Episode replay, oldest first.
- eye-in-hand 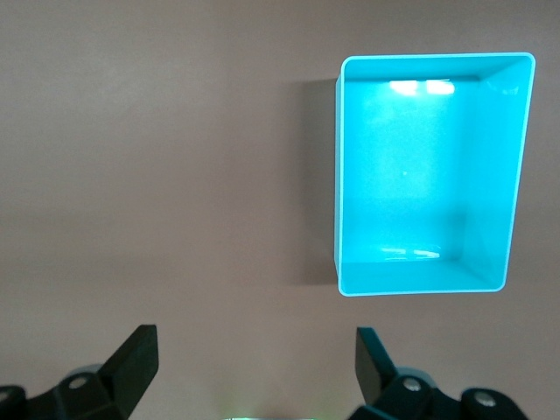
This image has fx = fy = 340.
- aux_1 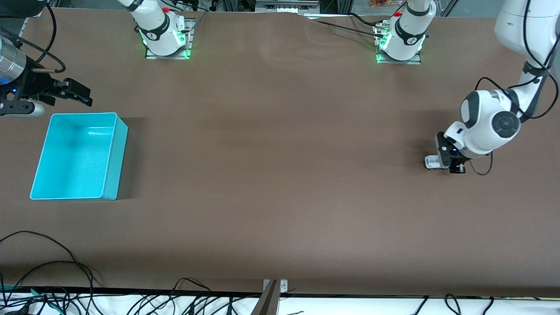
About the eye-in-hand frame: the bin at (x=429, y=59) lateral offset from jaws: right by 199 mm
